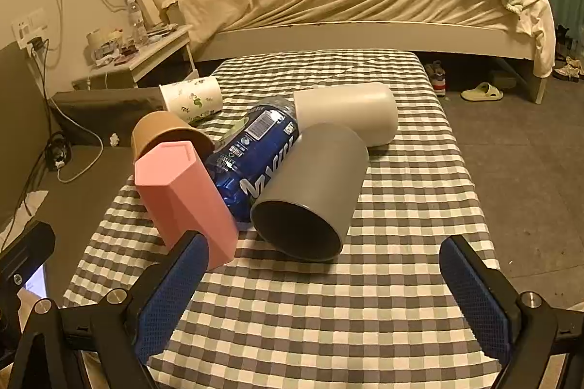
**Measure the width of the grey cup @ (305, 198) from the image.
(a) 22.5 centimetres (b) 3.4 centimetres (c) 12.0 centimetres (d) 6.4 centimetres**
d

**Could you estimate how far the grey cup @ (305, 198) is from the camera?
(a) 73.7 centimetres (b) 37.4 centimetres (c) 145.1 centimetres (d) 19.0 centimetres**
d

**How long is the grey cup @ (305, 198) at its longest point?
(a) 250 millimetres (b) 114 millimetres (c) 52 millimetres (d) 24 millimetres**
b

